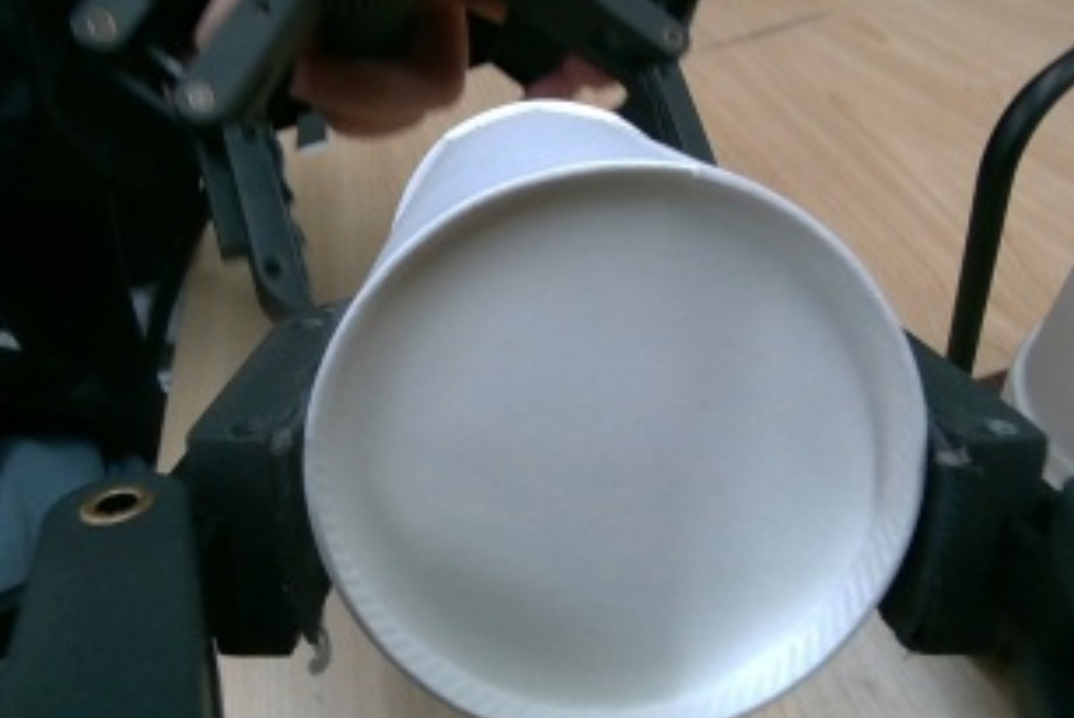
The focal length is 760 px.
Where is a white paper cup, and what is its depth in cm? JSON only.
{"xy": [617, 418], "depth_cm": 6.8}
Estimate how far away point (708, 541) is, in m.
0.07
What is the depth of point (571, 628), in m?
0.07
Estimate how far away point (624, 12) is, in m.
0.17
